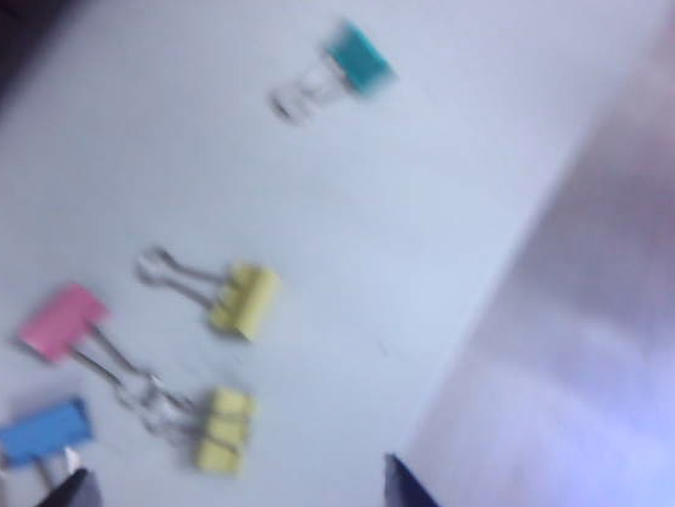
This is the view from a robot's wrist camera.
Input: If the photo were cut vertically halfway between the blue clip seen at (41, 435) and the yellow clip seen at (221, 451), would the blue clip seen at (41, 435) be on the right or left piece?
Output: left
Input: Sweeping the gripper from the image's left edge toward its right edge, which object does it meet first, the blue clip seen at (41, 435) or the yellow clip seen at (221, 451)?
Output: the blue clip
